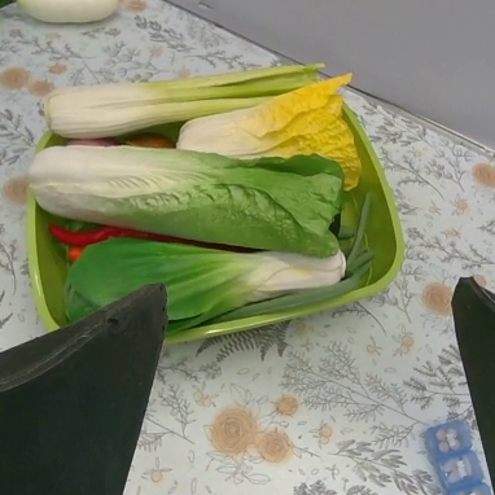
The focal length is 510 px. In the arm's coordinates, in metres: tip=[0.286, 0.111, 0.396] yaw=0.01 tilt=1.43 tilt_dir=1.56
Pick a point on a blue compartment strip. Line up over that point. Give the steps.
Blue compartment strip: pixel (460, 485)
Where the gripper would land: (266, 463)
Offset right in the image ≈ 0.180 m
Offset up in the image ≈ -0.018 m
Image right, in the arm's axes = (cos(yaw), sin(yaw)) = (cos(0.01), sin(0.01)) = (1.000, 0.010)
Image up, in the arm's axes = (-sin(yaw), cos(yaw)) = (-0.010, 1.000)
Move = offset right × image right + offset up × image up = 0.180 × (1.000, 0.010) + (-0.018) × (-0.010, 1.000) = (0.180, -0.016) m
Goal = tip + move = (0.286, 0.111) + (0.180, -0.016) = (0.466, 0.095) m
Distance to move = √(0.180² + (-0.016)²) = 0.181 m
Lined up before moving (within 0.02 m)? 0.181 ≥ 0.02, so no
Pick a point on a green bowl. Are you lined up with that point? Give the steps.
Green bowl: pixel (386, 223)
Where the gripper would land: (266, 463)
Offset right in the image ≈ 0.111 m
Offset up in the image ≈ 0.224 m
Image right, in the arm's axes = (cos(yaw), sin(yaw)) = (cos(0.01), sin(0.01)) = (1.000, 0.010)
Image up, in the arm's axes = (-sin(yaw), cos(yaw)) = (-0.010, 1.000)
Move = offset right × image right + offset up × image up = 0.111 × (1.000, 0.010) + 0.224 × (-0.010, 1.000) = (0.109, 0.225) m
Goal = tip + move = (0.286, 0.111) + (0.109, 0.225) = (0.395, 0.336) m
Distance to move = √(0.109² + 0.225²) = 0.250 m
Lined up (within 0.02 m)? 0.250 ≥ 0.02, so no
